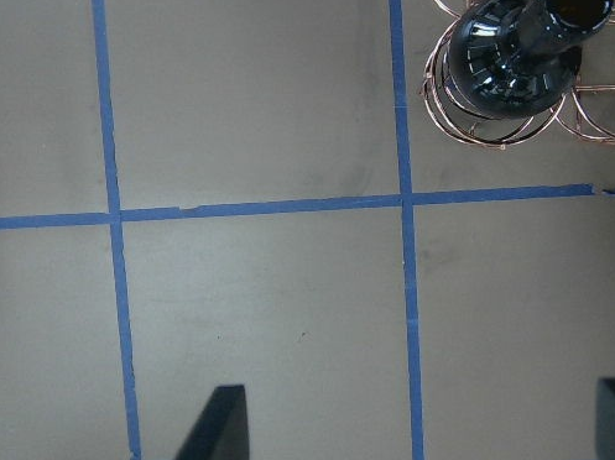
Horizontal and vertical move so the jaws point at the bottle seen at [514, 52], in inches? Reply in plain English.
The horizontal and vertical correction to target the bottle seen at [514, 52] is 2.1 inches right and 4.3 inches up.
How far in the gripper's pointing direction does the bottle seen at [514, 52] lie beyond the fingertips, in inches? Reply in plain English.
The remaining forward travel before the fingers are even with the bottle seen at [514, 52] is 4.9 inches.
